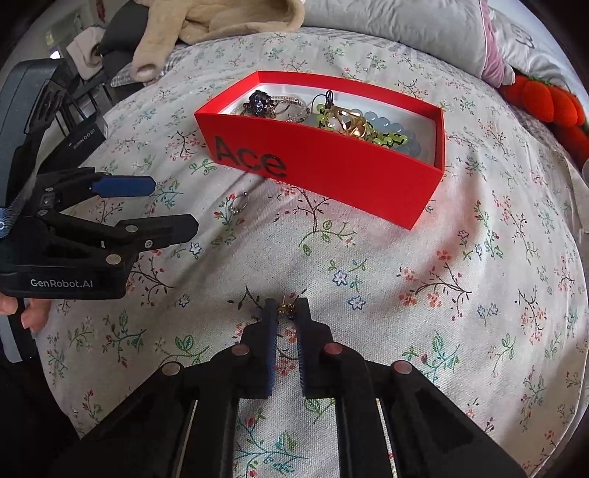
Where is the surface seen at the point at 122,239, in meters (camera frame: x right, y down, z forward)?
(-0.079, -0.004, 0.087)

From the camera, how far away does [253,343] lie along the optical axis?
0.084 m

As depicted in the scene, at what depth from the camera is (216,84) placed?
290 mm

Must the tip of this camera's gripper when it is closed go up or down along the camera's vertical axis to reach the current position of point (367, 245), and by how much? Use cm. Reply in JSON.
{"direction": "up", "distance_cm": 3.8}

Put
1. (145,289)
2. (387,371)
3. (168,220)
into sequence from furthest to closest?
1. (145,289)
2. (168,220)
3. (387,371)

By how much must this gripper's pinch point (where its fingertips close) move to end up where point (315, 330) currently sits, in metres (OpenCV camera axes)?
(0.011, -0.002, -0.037)

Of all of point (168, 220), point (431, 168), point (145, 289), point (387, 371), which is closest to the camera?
point (387, 371)

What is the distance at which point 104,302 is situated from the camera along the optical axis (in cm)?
13.2

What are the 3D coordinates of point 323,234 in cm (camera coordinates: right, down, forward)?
(2.2, -0.9, 14.2)

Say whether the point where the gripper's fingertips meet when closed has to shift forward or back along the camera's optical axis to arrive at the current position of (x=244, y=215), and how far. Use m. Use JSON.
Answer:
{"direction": "forward", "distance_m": 0.030}

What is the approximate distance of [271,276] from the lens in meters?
0.133

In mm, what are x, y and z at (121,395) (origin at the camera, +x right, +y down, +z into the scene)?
(-111, 98, 95)

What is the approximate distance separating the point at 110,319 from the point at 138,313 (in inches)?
1.14

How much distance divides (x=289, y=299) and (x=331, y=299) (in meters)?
0.024

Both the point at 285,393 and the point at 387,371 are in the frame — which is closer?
the point at 387,371

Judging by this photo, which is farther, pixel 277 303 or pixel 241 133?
pixel 241 133

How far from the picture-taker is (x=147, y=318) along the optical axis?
5.07 inches

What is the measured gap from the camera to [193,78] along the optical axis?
32.4 centimetres

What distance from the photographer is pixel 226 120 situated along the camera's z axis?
5.47 inches

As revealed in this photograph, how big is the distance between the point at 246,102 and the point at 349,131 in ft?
0.375

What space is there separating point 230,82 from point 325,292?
0.355 metres

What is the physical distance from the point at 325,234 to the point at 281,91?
152 millimetres

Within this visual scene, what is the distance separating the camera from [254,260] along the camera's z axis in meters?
0.137

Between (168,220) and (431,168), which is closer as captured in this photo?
(431,168)

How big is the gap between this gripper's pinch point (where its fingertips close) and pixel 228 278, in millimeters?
41

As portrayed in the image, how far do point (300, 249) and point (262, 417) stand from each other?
0.100 meters

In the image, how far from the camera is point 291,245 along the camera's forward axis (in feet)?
0.462
